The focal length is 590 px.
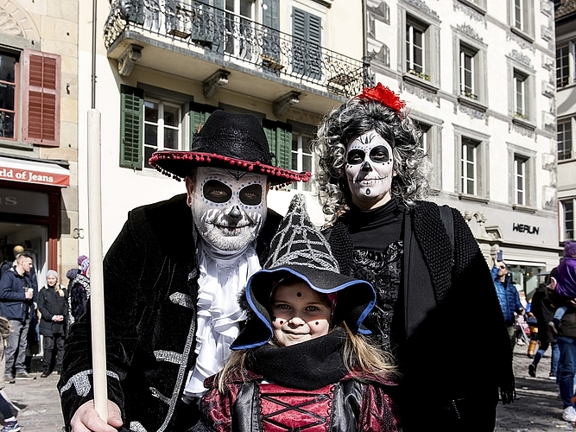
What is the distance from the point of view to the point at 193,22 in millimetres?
11204

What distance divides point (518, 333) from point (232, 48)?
32.3 ft

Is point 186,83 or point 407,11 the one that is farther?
point 407,11

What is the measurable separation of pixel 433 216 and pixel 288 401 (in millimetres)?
899

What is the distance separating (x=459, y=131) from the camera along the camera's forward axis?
16962mm

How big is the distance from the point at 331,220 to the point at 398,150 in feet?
1.49

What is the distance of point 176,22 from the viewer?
11.3 meters

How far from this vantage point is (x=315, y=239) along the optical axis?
7.24 feet

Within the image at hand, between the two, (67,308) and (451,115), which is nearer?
(67,308)

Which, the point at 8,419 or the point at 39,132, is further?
the point at 39,132

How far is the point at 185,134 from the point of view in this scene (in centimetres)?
1172

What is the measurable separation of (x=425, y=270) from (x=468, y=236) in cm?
22

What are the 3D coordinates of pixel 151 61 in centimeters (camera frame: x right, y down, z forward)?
(-251, -284, 1101)

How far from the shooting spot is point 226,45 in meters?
12.1

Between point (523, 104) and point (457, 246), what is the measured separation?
19.7 metres

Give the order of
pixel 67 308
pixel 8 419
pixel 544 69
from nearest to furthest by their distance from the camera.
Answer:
pixel 8 419, pixel 67 308, pixel 544 69

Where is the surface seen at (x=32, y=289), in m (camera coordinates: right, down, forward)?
(-3.86, 1.12, 9.06)

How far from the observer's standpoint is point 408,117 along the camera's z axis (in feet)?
8.77

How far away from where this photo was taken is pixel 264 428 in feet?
6.52

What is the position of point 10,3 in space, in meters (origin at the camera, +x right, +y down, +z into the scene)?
(-4.58, -3.52, 9.93)

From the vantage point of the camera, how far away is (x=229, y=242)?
222 centimetres

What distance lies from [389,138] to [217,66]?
9.31 m

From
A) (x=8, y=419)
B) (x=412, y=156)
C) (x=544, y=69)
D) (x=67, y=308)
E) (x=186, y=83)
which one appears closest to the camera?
(x=412, y=156)
